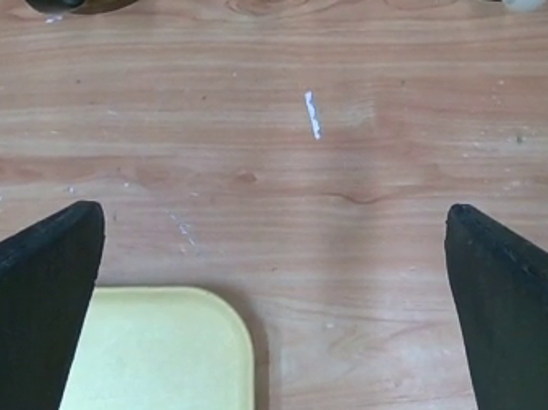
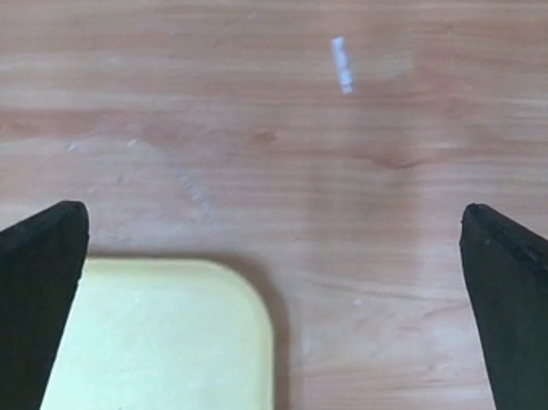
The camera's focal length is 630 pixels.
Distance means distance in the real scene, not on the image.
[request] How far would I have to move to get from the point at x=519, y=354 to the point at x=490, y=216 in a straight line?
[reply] They're about 3.1 cm apart.
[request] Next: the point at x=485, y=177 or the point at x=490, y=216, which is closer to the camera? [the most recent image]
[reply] That's the point at x=490, y=216.
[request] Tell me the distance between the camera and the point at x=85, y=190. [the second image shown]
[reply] It's roughly 30.0 cm from the lens.
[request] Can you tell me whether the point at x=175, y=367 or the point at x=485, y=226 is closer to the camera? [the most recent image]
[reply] The point at x=485, y=226 is closer to the camera.
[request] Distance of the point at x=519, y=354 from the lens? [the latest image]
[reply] That's 11.4 cm.
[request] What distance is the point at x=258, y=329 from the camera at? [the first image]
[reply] Roughly 32.0 cm.
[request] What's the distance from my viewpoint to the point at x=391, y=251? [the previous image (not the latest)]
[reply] Approximately 31.8 cm.
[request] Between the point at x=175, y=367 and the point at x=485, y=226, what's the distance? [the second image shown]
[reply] Just about 19.6 cm.
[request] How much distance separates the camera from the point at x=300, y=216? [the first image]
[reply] Maybe 32.4 cm.
